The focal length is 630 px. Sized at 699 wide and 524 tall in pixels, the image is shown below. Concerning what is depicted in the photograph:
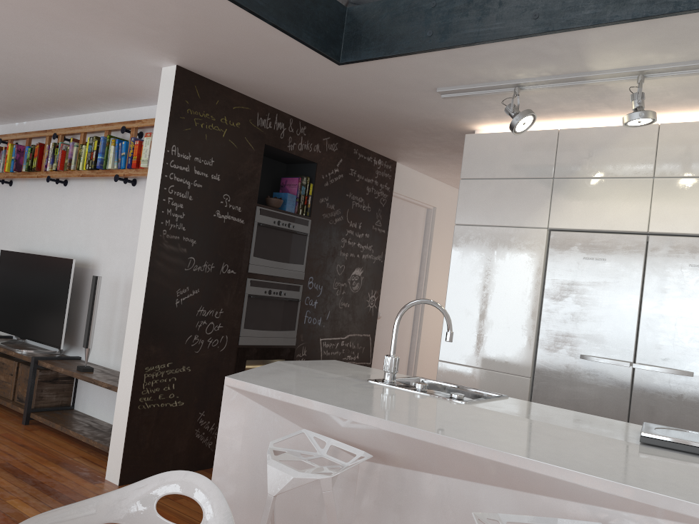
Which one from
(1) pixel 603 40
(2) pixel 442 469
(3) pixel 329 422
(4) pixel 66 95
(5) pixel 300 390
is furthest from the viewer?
(4) pixel 66 95

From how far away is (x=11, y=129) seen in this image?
6.17 metres

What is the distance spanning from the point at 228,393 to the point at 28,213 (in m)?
4.10

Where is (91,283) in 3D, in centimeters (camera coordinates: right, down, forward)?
(-207, 17, 504)

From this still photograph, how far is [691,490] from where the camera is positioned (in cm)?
171

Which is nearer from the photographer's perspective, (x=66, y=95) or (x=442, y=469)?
(x=442, y=469)

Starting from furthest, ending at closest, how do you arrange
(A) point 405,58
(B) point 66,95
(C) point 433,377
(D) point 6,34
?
(C) point 433,377, (B) point 66,95, (D) point 6,34, (A) point 405,58

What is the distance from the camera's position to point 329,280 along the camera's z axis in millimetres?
5089

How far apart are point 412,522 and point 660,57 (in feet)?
7.43

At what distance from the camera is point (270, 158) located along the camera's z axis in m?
4.90

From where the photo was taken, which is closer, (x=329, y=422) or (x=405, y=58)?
(x=329, y=422)

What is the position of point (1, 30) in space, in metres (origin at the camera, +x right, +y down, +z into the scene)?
(-1.96, -1.30, 3.55)

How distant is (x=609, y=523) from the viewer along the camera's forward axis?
1.75 metres

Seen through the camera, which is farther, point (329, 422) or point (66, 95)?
point (66, 95)

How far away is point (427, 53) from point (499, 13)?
405 millimetres

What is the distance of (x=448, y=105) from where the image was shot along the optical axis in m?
3.91

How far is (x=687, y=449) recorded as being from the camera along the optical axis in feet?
6.86

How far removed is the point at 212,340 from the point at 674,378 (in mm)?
2744

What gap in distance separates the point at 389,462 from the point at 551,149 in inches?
96.1

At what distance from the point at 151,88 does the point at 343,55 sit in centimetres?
164

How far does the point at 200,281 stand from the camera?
404 centimetres

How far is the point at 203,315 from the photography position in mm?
4077

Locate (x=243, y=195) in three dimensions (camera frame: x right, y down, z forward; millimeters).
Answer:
(-716, -447, 4285)
